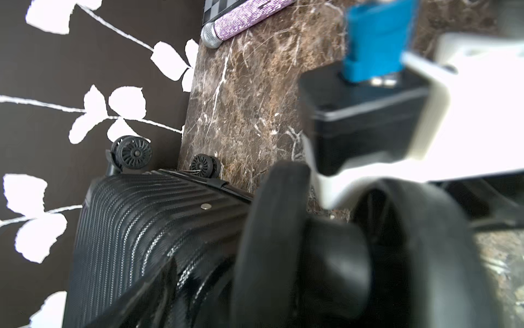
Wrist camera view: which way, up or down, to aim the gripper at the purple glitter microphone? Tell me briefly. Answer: Up from the camera's view.
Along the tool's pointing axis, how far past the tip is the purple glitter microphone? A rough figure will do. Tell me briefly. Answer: Roughly 15 in ahead of the tips.
